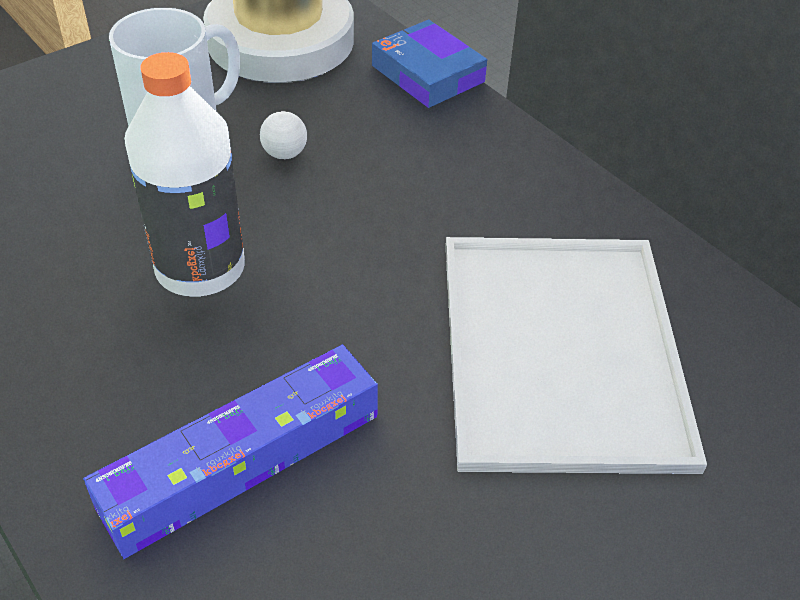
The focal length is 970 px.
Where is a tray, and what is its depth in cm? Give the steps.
Location: (565, 359)
Edge pixels: (451, 355), (678, 355)
Size in pixels = 678 - 451 = 227 px
True size ≈ 15.9 cm
Distance = focal length × true size / size in pixels = 970 × 15.9 / 227 = 67.9 cm
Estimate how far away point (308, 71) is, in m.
0.902
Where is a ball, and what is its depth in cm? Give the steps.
Location: (283, 135)
Edge pixels: (260, 135), (306, 135)
Size in pixels = 306 - 260 = 46 px
True size ≈ 3.8 cm
Distance = focal length × true size / size in pixels = 970 × 3.8 / 46 = 80.1 cm
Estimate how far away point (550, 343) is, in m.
0.694
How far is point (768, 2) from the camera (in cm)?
102.7
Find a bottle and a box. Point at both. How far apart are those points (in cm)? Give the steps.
Bottle: pixel (184, 182), depth ≈ 64.1 cm
Box: pixel (231, 449), depth ≈ 58.5 cm
Gap in the image plane ≈ 17.3 cm
Depth gap = 64.1 - 58.5 = 5.6 cm
Distance = √(gap in the image plane² + depth gap²) = √(17.3² + 5.6²) = 18.2 cm
